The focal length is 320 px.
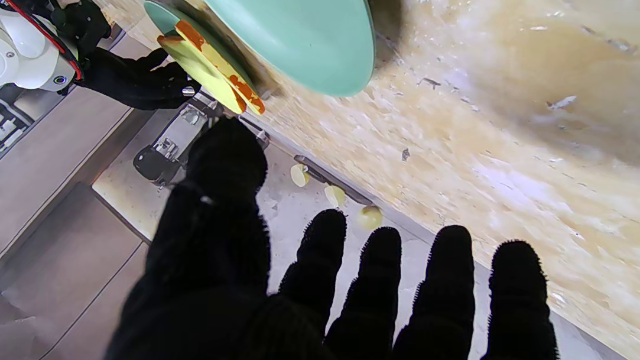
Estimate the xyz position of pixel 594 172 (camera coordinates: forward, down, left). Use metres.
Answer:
(0.162, -0.004, -0.145)

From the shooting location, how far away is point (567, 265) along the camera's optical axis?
27.0cm

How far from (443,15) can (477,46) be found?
0.84 inches

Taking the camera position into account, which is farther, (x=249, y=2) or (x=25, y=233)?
(x=25, y=233)

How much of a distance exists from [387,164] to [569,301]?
253 mm

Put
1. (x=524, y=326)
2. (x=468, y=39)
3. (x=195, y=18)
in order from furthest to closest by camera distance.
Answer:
1. (x=195, y=18)
2. (x=468, y=39)
3. (x=524, y=326)

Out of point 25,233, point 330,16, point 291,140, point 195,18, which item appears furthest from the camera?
point 25,233

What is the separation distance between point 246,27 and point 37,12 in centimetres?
26.7

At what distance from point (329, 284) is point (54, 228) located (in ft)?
2.653

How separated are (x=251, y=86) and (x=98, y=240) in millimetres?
537

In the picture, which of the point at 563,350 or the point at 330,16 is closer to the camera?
the point at 330,16

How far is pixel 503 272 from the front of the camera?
11.7cm

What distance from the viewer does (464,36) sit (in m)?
0.149

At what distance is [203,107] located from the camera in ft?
2.434

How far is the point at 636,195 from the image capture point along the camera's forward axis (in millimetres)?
154

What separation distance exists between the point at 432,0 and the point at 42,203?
87.1cm

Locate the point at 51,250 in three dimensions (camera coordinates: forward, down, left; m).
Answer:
(0.686, 0.146, 0.555)

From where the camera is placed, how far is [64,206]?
71.3cm

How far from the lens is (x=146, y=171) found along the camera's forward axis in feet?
2.322

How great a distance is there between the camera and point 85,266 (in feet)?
2.202

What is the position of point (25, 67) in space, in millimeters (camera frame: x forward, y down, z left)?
(352, -117, 307)

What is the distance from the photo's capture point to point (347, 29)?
0.619 feet

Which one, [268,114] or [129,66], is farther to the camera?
[268,114]
